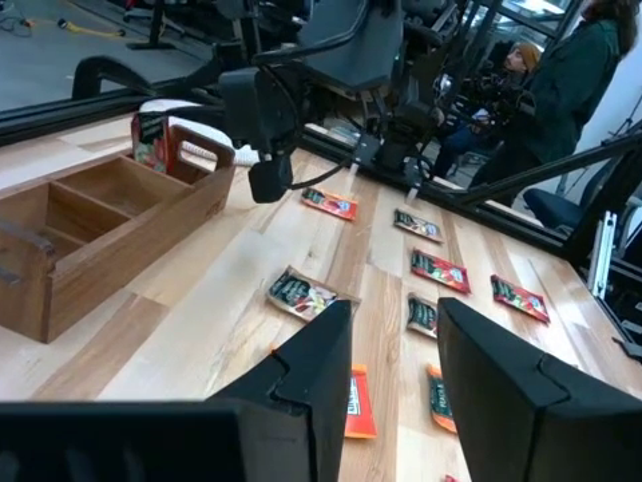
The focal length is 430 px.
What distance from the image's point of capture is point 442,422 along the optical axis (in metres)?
0.303

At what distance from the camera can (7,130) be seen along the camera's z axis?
436mm

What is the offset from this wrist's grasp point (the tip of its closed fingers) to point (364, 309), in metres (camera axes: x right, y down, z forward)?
(0.021, 0.043, 0.291)

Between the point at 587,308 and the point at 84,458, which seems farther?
the point at 587,308

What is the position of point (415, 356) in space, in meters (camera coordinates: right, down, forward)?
(0.081, 0.099, 0.364)

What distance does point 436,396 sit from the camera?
326 mm

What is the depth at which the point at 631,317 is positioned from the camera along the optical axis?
0.734 meters

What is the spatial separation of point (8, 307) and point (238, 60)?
0.233m

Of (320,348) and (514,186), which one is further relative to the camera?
(514,186)

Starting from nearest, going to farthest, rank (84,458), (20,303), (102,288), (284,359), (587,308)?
(84,458)
(284,359)
(20,303)
(102,288)
(587,308)

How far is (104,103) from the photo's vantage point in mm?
566

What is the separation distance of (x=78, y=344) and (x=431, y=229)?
482mm

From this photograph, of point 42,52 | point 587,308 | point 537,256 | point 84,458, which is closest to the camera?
point 84,458

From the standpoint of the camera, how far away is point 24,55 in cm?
266.0

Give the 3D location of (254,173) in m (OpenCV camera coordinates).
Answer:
(-0.057, -0.059, 0.389)

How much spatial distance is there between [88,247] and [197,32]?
4.218 meters

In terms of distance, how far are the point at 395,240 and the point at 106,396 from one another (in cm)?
39.1

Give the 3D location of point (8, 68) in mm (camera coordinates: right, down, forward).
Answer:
(-1622, -897, 2405)

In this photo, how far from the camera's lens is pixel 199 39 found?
3975 mm

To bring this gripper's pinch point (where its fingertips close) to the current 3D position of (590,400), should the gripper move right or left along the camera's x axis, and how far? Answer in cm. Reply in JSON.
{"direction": "right", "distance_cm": 1.7}

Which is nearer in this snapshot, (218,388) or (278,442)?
(278,442)

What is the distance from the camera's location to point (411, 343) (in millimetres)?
377

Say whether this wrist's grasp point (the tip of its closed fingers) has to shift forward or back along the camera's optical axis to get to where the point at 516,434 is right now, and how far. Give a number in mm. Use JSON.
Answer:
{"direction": "back", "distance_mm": 46}

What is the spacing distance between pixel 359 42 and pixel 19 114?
37.6 centimetres

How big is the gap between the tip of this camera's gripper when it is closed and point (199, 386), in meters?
0.199

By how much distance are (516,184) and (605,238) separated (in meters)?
0.172

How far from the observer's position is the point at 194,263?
1.229 feet
